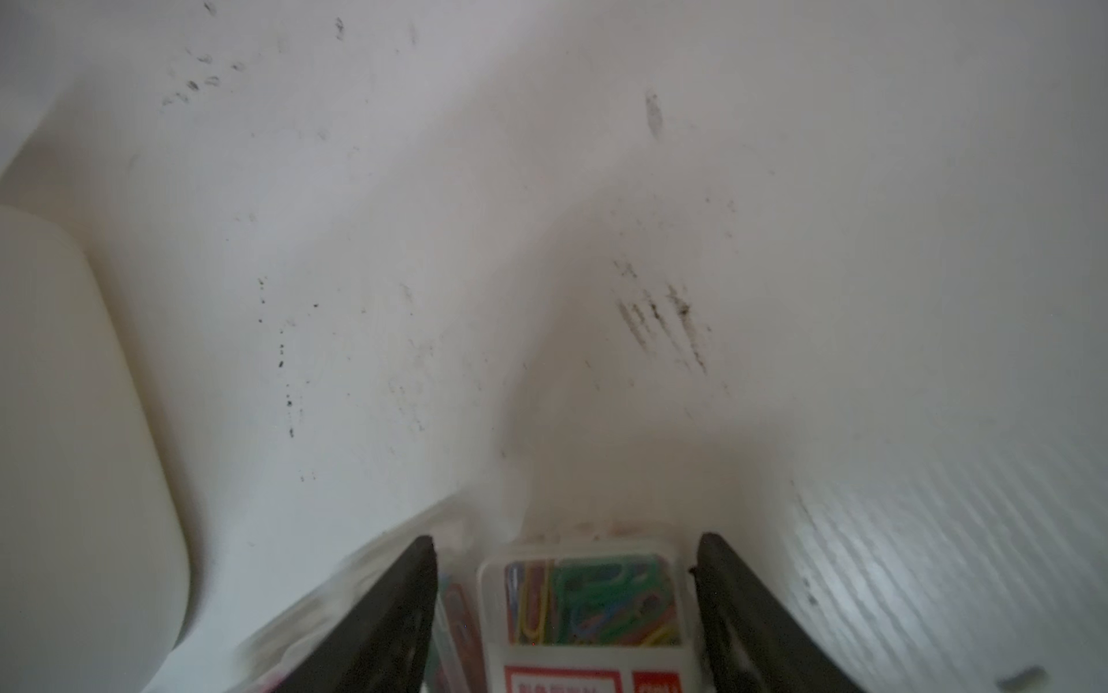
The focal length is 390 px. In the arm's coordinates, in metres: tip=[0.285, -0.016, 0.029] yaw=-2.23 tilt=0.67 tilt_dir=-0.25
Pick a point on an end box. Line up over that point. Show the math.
End box: pixel (583, 599)
Where the gripper would land: (584, 535)
Offset right in the picture ≈ 0.002 m
Offset up in the picture ≈ -0.010 m
Picture right, in the arm's axes = (cos(yaw), sin(yaw)) = (cos(-2.23), sin(-2.23)) = (-0.612, -0.790)
Picture up, in the arm's axes = (-sin(yaw), cos(yaw)) = (0.790, -0.612)
Move = offset right · picture right + offset up · picture up = 0.002 · (-0.612, -0.790) + (-0.010) · (0.790, -0.612) = (-0.009, 0.005) m
Goal = tip + move = (0.285, -0.016) + (-0.009, 0.005) = (0.276, -0.011) m
Length of the move = √((-0.009)² + 0.005²) = 0.010 m
Already lined up (within 0.02 m)? 0.010 < 0.02, so yes
